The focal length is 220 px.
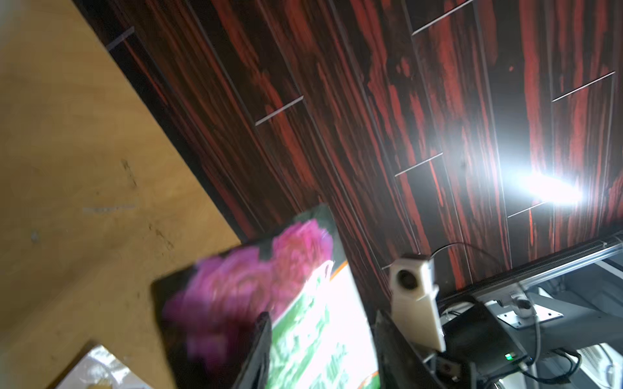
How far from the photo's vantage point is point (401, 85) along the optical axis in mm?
430

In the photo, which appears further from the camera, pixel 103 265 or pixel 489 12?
pixel 489 12

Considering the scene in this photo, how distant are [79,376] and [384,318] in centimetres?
27.7

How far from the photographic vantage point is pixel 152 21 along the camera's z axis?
388mm

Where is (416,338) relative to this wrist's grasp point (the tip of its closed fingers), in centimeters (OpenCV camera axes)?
(10.2, 8.9, 13.5)

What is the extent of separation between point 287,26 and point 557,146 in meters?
0.611

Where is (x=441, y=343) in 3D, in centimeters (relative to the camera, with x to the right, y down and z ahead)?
(12.6, 14.2, 22.6)

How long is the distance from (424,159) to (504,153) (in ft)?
0.575

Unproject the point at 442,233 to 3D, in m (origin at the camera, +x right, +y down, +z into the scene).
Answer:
(0.310, 0.085, 0.553)

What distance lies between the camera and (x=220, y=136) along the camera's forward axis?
459 mm

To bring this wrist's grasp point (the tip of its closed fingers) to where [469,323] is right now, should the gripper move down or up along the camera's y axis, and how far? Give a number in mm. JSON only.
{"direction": "down", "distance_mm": 88}

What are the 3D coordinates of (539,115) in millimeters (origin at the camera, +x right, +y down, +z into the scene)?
(457, -159, 453)

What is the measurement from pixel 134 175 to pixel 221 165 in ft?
0.576

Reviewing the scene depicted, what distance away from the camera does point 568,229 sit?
55.3cm

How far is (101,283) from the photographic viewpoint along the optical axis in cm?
23.1

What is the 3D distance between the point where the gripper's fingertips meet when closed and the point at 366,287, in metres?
0.560

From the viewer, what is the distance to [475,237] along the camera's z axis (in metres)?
0.558

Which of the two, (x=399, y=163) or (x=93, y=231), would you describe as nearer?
(x=93, y=231)

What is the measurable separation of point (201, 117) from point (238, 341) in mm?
461

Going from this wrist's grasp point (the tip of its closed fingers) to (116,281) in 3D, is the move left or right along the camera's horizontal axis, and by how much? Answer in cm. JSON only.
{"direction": "left", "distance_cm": 22.8}

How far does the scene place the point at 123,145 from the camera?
0.320 meters

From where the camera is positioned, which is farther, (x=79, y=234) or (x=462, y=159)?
(x=462, y=159)

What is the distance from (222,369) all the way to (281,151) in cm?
41.5

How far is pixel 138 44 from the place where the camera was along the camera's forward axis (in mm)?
399

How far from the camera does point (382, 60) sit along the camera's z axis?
41.5 cm

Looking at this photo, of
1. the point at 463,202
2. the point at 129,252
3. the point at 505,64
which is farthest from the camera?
the point at 463,202

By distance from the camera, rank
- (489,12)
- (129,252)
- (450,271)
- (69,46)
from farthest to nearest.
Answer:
(450,271)
(489,12)
(69,46)
(129,252)
